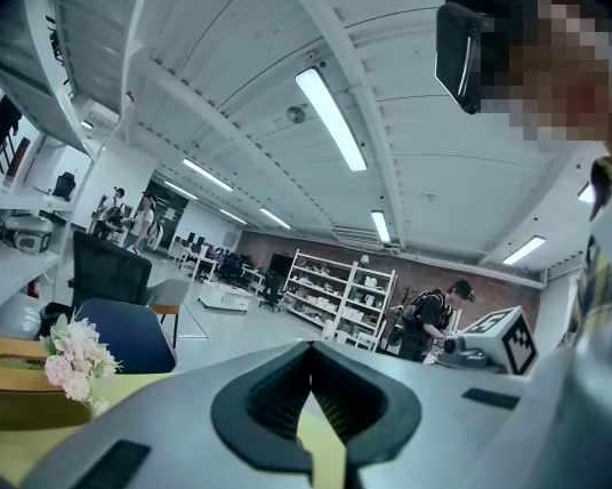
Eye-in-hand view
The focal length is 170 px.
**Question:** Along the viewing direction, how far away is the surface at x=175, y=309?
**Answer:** 1.339 m

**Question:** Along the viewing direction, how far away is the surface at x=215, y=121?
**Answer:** 2.039 m

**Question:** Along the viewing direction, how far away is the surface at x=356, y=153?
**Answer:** 1.692 m

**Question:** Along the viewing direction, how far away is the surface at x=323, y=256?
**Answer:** 4.766 m

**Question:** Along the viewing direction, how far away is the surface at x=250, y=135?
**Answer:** 2.430 m

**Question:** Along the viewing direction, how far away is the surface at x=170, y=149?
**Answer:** 3.197 m

